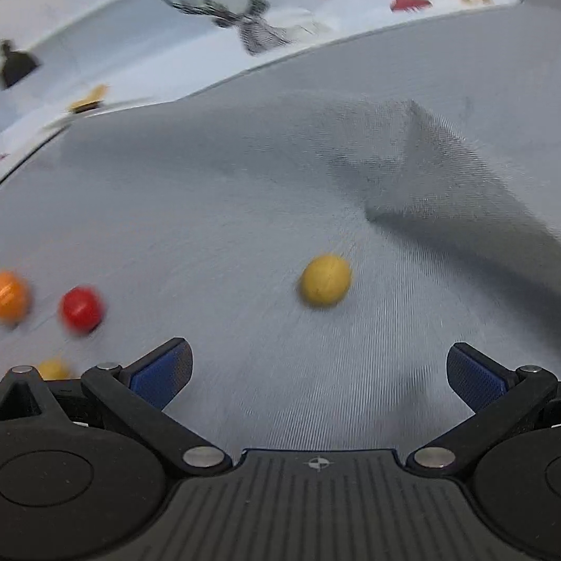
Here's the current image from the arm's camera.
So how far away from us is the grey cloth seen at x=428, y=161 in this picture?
It's about 218 mm away.
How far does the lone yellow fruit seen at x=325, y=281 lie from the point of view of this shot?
Its depth is about 209 mm.
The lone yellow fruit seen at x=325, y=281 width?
roughly 27 mm
